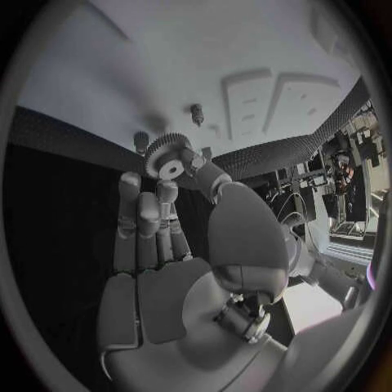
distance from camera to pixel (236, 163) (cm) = 34.5
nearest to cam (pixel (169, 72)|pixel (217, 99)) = pixel (169, 72)
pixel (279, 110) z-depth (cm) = 10.9
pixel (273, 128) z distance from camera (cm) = 15.6
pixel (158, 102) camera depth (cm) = 9.9
